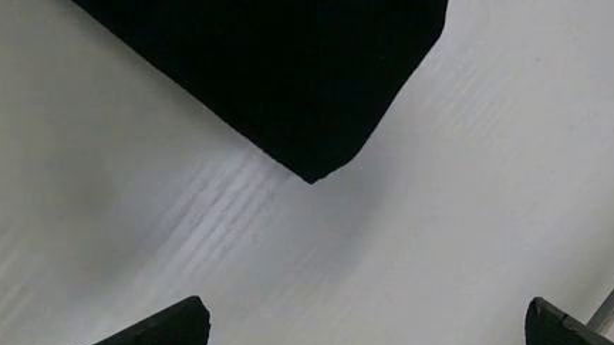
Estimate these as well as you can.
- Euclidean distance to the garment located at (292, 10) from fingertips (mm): 98
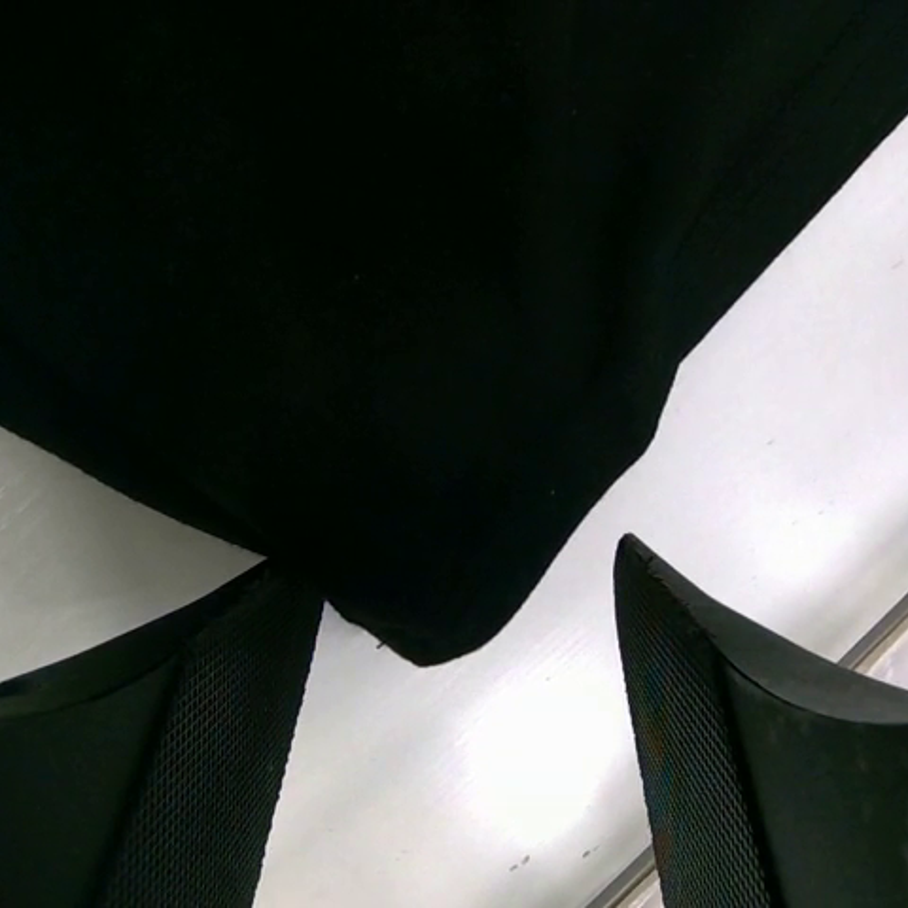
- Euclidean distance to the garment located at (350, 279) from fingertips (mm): 57
